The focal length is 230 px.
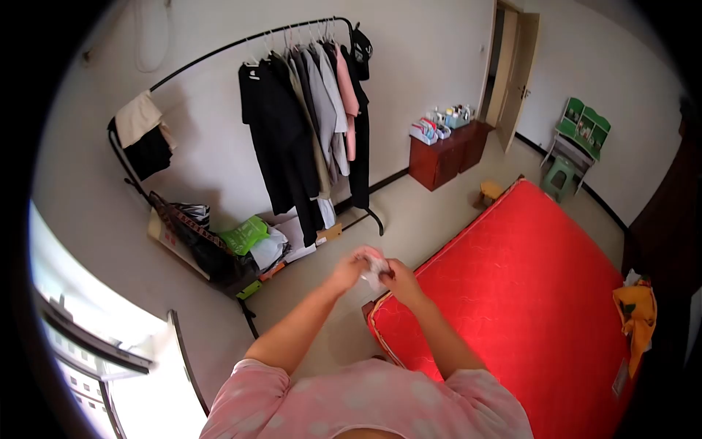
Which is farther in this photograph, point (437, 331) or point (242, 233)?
point (242, 233)

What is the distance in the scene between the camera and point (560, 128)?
1.862 metres

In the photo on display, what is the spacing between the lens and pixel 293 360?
35.4cm

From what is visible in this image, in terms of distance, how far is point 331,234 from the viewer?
1601 mm

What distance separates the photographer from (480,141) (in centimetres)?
226.3

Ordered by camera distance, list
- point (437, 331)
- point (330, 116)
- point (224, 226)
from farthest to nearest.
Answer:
point (224, 226)
point (330, 116)
point (437, 331)

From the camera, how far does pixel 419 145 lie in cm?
186.3

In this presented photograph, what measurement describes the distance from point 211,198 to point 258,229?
0.368 metres

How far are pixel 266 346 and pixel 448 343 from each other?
364 millimetres

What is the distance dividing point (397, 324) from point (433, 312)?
71.2 cm

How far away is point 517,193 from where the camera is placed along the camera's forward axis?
152.0 centimetres

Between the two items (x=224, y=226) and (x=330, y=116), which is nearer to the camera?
(x=330, y=116)

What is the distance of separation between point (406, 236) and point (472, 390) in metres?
1.609

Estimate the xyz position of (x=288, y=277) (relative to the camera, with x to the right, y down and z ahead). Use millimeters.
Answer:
(-629, 387, 1593)

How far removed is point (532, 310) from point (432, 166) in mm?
1439

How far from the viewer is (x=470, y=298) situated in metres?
1.065

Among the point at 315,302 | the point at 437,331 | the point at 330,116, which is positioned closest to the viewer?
the point at 315,302

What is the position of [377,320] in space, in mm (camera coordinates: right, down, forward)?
(28, 462, 1039)

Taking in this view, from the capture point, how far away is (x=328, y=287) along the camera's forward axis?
1.350 feet

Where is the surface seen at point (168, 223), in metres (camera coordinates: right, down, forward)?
(-1.024, -0.017, 0.781)

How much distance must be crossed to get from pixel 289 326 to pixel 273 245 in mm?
1080

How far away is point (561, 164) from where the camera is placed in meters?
1.797
